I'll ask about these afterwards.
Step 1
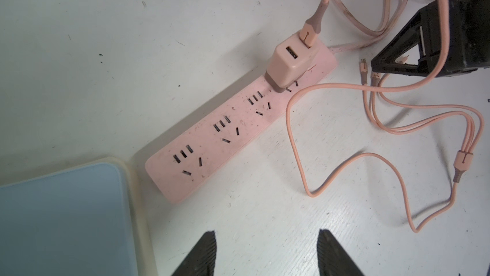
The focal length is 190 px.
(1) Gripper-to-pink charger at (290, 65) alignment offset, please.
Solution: It needs 19 mm to the right and 60 mm up.
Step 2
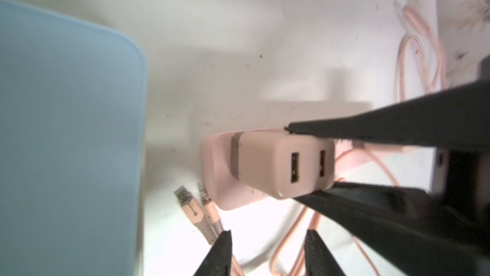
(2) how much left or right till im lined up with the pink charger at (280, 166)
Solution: Something like 5 mm to the right.
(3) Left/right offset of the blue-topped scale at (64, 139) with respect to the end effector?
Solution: About 75 mm to the left.
